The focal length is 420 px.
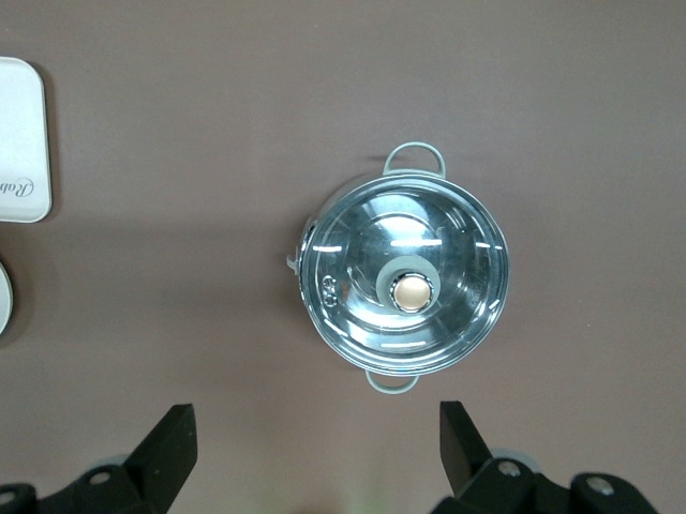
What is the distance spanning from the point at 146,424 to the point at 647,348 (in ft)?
2.62

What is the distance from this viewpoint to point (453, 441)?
12.8 cm

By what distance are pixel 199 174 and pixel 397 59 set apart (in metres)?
0.32

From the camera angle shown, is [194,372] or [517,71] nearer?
[517,71]

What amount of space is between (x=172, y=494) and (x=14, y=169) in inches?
25.54

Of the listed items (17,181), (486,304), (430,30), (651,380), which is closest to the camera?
(486,304)

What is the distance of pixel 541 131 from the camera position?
1.875ft

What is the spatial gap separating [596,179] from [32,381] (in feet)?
2.98

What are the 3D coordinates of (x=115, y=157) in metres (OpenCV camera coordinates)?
(-0.327, -0.143, 0.584)

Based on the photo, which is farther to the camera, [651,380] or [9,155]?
[651,380]

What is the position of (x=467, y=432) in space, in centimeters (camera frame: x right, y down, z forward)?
(3.7, 5.2, 12.4)

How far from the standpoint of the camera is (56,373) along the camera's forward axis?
65.0cm

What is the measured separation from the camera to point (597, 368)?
0.64m

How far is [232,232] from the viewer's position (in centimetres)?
60.4

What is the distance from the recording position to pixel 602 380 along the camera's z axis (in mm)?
644

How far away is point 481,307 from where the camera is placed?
513mm

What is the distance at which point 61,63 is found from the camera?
0.56 metres

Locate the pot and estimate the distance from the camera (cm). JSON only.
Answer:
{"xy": [402, 278], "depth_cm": 43.9}
